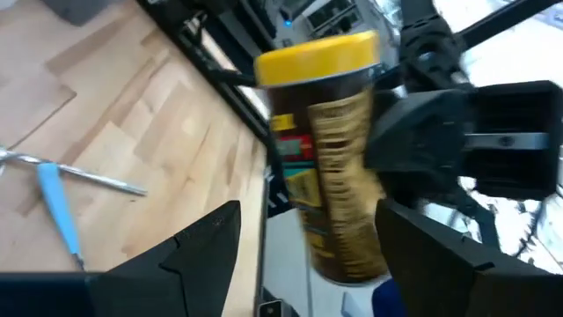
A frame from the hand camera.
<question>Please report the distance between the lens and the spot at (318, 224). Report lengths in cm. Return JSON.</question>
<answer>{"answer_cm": 12.6}</answer>
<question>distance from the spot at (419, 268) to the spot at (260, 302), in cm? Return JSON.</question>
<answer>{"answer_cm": 41.4}</answer>
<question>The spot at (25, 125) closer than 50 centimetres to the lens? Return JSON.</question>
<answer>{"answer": true}</answer>
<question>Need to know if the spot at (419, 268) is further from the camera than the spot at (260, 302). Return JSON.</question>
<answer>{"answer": false}</answer>
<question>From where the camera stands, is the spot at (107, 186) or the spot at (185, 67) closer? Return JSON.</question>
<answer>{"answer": "spot at (107, 186)"}</answer>
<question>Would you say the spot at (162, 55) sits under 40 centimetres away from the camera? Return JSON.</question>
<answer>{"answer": false}</answer>
